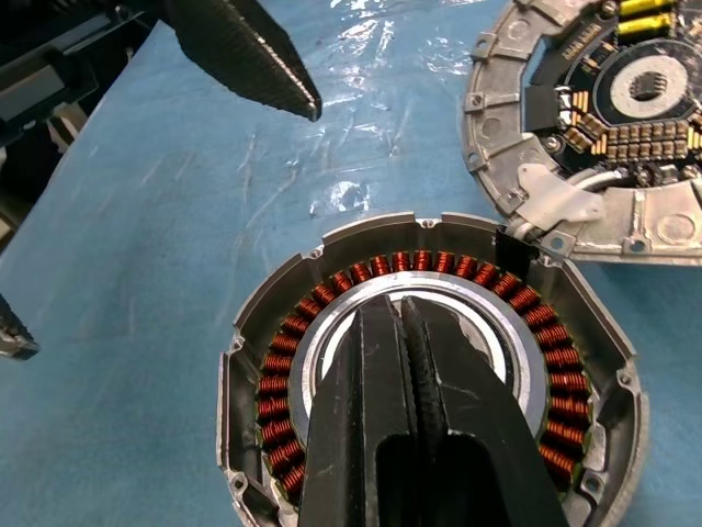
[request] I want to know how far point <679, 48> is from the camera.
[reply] approx. 10.3 cm
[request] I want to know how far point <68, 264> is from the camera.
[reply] approx. 21.4 cm
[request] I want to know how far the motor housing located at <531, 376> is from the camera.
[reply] approx. 9.9 cm
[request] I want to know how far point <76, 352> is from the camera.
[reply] approx. 17.5 cm
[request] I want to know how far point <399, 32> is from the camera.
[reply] approx. 30.7 cm
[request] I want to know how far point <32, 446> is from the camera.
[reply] approx. 15.1 cm
